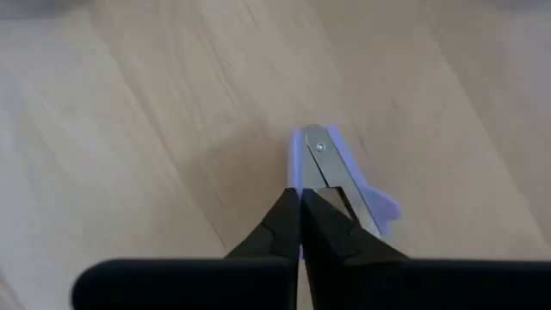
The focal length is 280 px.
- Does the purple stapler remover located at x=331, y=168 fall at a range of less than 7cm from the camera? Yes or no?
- no
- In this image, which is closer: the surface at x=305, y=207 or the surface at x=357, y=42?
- Looks like the surface at x=305, y=207.
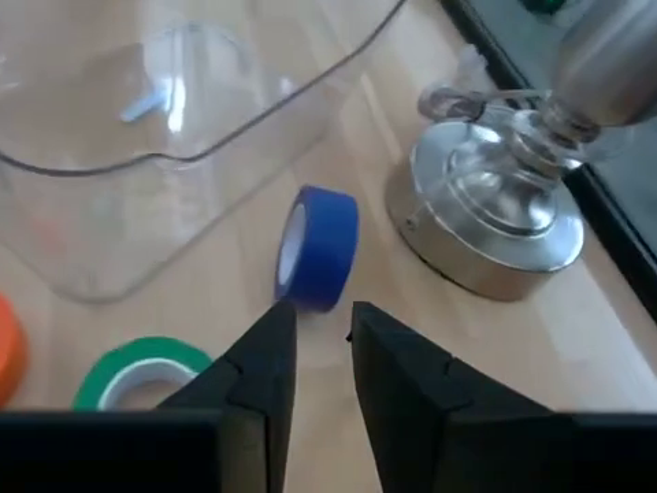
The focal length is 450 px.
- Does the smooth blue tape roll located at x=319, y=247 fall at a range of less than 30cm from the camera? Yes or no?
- yes
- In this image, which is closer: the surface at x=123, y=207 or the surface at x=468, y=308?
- Looks like the surface at x=123, y=207.
